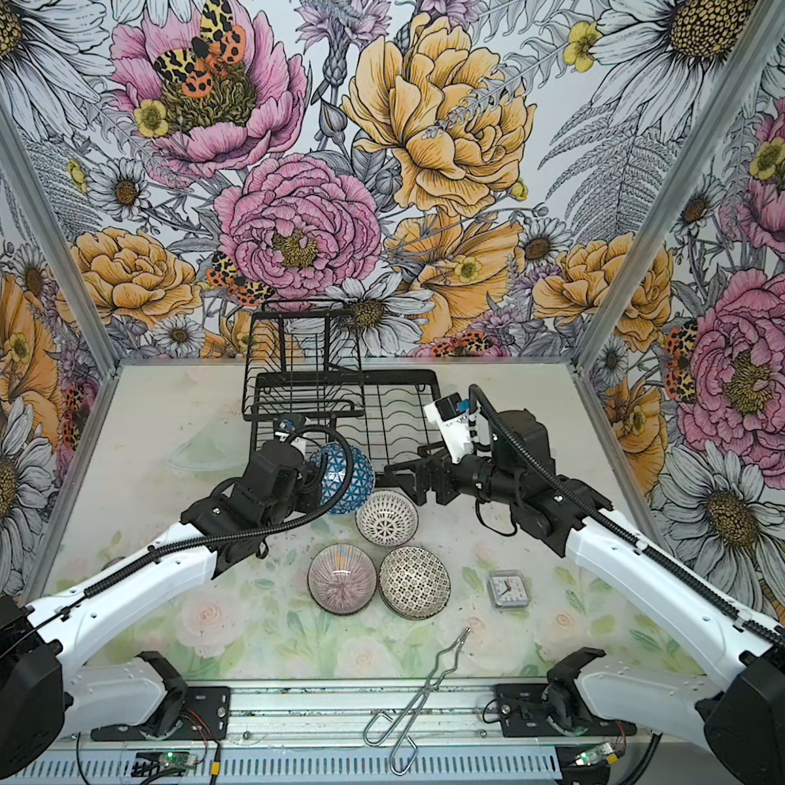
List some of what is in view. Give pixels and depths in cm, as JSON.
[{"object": "purple striped bowl", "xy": [342, 579], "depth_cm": 86.7}, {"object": "metal wire tongs", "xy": [399, 721], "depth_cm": 75.0}, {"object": "black white dotted bowl", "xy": [415, 583], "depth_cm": 85.8}, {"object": "small clear square clock", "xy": [508, 590], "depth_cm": 85.8}]
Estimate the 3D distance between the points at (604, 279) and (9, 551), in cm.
132.0
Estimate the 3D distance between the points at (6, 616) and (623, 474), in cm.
113.4
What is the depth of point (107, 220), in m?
0.990
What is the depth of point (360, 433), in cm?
107.4
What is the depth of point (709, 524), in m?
0.877
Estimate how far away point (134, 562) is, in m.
0.502
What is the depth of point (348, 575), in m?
0.869
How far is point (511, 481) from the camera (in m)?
0.642
